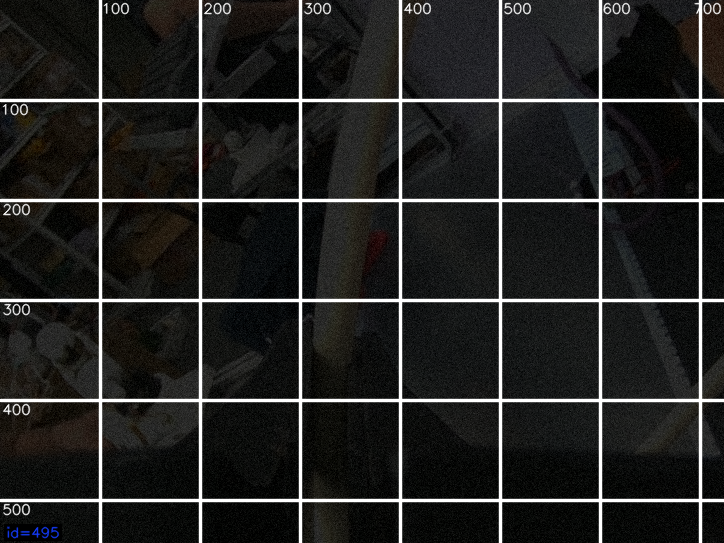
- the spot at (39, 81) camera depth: 4.509 meters
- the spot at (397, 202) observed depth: 1.032 meters
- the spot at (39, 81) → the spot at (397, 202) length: 4.404 meters
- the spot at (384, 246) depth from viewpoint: 0.968 meters
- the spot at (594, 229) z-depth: 0.691 meters
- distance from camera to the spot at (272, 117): 1.597 meters
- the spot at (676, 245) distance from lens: 0.602 meters
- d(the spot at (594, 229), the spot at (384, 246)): 0.350 meters
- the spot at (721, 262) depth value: 0.560 meters
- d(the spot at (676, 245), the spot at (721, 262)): 0.049 meters
